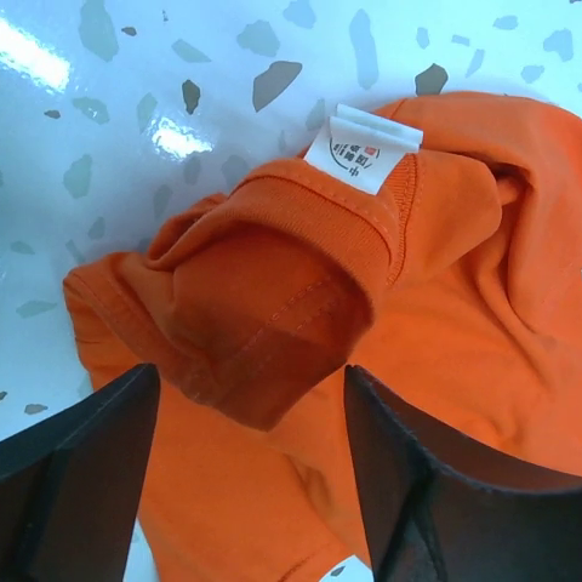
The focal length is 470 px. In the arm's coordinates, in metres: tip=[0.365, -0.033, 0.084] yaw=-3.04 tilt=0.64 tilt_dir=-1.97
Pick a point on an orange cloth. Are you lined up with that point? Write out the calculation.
Orange cloth: pixel (463, 281)
Spot straight below the gripper: (249, 372)
Gap right in the picture ~ 0.140 m
Gap up in the picture ~ 0.001 m
Picture right, in the arm's axes = (cos(yaw), sin(yaw)) = (cos(-3.04), sin(-3.04)) = (-0.995, -0.101)
Picture up, in the arm's axes = (-sin(yaw), cos(yaw)) = (0.101, -0.995)
Move = gap right * picture right + gap up * picture up = 0.140 * (-0.995, -0.101) + 0.001 * (0.101, -0.995) = (-0.139, -0.015) m
Goal = tip + move = (0.365, -0.033) + (-0.139, -0.015) = (0.226, -0.048) m
Length of the move = sqrt((-0.139)**2 + (-0.015)**2) = 0.140 m
Lined up (within 0.02 m)? 0.140 >= 0.02, so no
